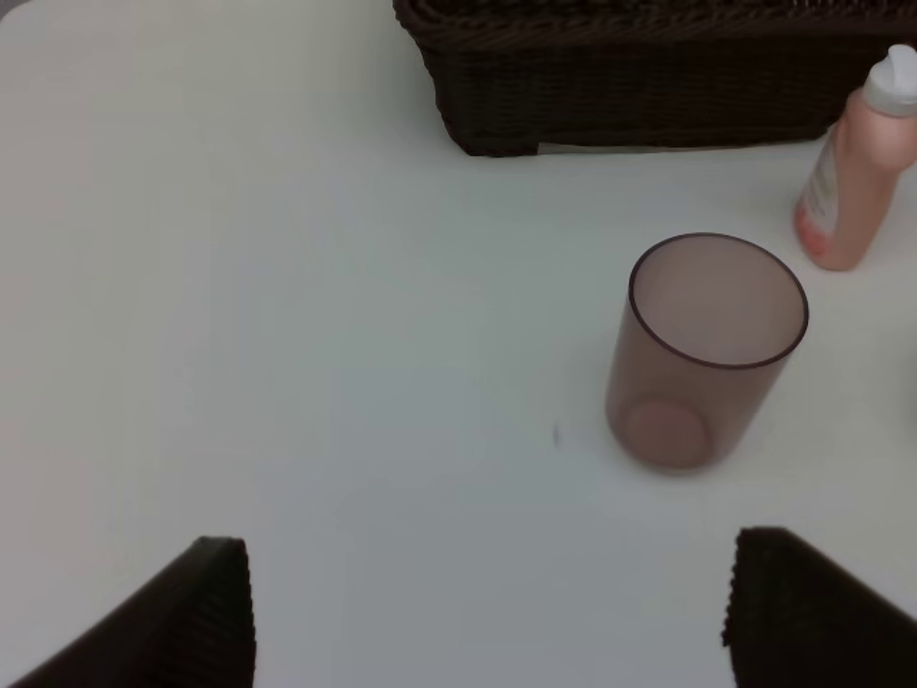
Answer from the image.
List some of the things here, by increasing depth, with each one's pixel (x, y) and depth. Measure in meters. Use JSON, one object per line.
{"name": "translucent brown cup", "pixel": [711, 321], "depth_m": 0.377}
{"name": "pink bottle", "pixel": [847, 197], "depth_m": 0.441}
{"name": "dark brown wicker basket", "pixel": [512, 78], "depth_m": 0.471}

